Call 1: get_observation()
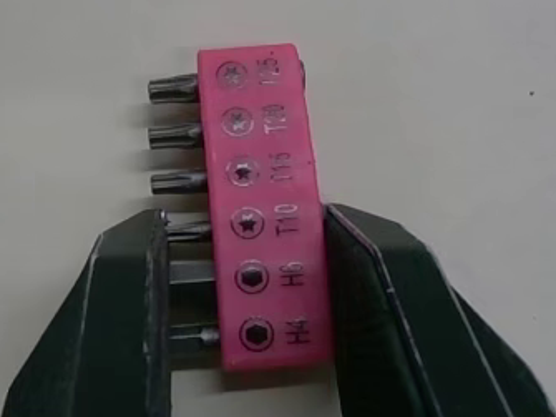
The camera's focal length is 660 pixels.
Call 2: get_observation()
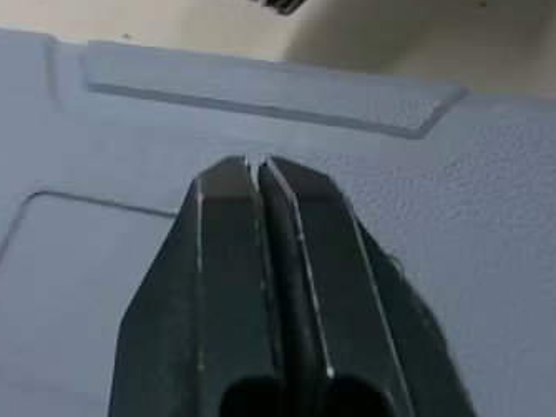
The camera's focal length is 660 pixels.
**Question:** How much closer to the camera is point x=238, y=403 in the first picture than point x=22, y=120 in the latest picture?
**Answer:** 3.1 cm

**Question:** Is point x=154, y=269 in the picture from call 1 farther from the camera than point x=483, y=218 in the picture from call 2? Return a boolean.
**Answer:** false

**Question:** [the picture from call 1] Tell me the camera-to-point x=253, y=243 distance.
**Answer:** approximately 9.2 cm

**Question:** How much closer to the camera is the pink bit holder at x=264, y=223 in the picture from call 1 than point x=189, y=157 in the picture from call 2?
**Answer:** 2.1 cm

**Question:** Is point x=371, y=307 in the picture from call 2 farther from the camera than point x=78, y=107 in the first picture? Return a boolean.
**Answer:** false

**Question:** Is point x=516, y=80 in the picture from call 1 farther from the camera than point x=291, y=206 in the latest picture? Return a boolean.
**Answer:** true

